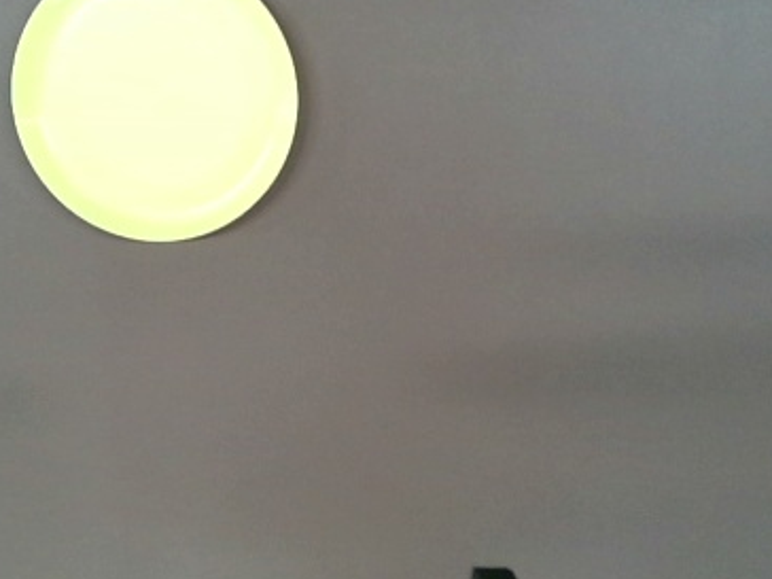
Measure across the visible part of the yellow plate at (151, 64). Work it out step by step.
Physical size ≈ 18.4 cm
Opposite edges: (13, 95), (295, 95)
Apparent size = 295 - 13 = 282 px
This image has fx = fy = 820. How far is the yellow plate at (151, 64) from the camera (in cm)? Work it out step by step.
Distance from the camera = focal length · physical size / apparent size = 820 · 18.4 / 282 = 53.5 cm
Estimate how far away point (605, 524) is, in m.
0.620
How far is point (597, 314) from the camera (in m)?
0.578
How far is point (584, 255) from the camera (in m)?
0.567
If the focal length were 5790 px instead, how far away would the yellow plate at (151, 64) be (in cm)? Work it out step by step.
Distance from the camera = focal length · physical size / apparent size = 5790 · 18.4 / 282 = 377.8 cm
